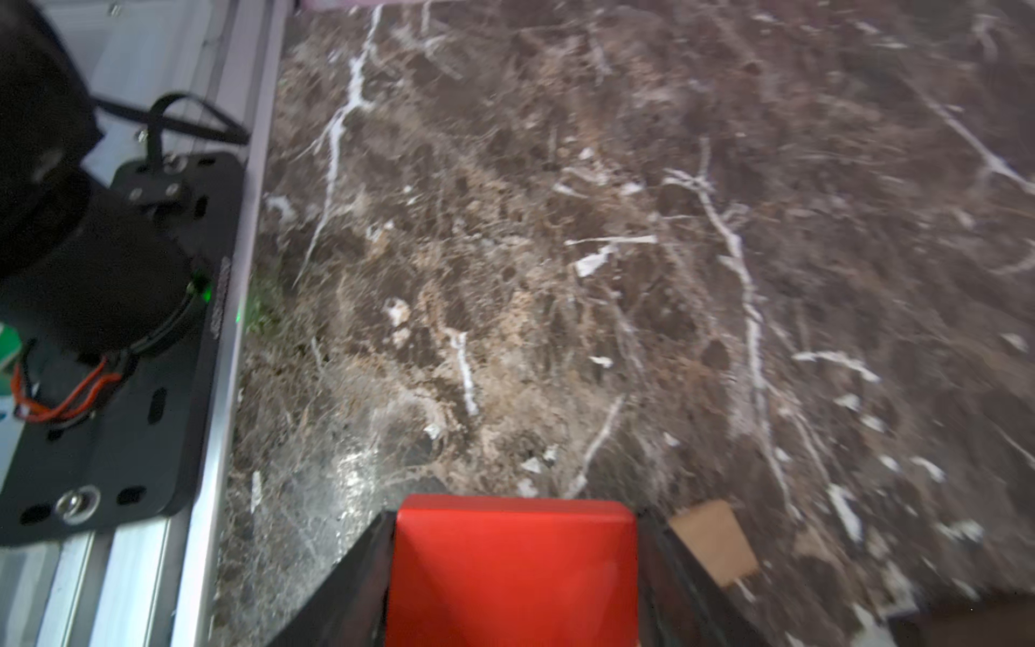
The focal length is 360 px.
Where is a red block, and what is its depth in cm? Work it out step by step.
Location: (508, 571)
Edges: (392, 570), (636, 570)
Apparent size = 636 - 392 = 244 px
Real size ≈ 5.4 cm
Depth = focal length × real size / apparent size = 360 × 5.4 / 244 = 8.0 cm
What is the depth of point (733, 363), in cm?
19.1
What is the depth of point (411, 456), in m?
0.168
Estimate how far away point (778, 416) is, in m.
0.181
